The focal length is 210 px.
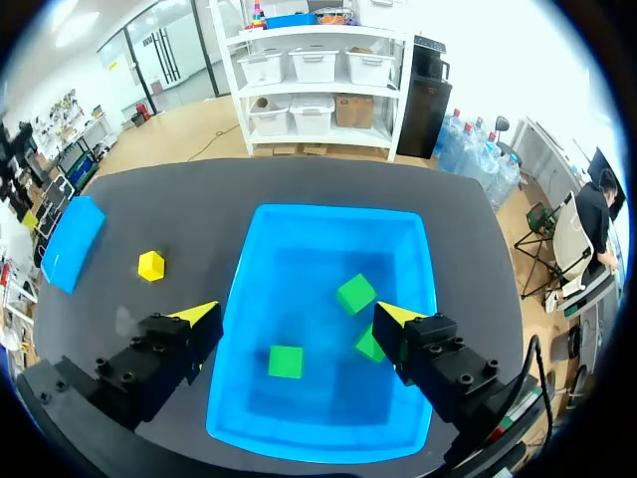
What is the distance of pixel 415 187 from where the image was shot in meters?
0.314

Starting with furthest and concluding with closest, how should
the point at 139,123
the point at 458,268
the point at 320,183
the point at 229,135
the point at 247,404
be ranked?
the point at 139,123 > the point at 229,135 > the point at 320,183 > the point at 458,268 > the point at 247,404

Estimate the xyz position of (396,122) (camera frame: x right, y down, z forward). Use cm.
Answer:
(61.1, -73.8, 118.8)

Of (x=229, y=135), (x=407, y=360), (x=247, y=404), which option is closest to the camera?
(x=407, y=360)

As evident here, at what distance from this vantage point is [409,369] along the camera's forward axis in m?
0.066

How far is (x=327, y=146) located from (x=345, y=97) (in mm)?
435

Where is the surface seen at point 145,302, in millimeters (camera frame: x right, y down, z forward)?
(-235, 102, 230)

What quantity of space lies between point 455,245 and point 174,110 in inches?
160.04

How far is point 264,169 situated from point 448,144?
1449 mm

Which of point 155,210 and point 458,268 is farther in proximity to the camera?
point 155,210

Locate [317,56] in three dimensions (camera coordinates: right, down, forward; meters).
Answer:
(0.064, -1.027, 0.906)

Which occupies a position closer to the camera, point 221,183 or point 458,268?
point 458,268

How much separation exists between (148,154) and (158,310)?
2592 mm

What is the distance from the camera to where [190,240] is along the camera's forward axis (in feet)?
0.933

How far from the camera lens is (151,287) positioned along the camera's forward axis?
0.244 metres

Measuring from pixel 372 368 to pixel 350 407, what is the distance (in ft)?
0.159

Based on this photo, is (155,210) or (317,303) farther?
(155,210)

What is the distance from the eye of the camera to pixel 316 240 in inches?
9.46

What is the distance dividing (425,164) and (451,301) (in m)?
1.509

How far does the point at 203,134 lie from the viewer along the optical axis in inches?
74.69

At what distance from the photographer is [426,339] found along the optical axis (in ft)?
0.210

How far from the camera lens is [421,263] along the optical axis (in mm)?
171

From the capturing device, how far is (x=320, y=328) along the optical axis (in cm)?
20.5
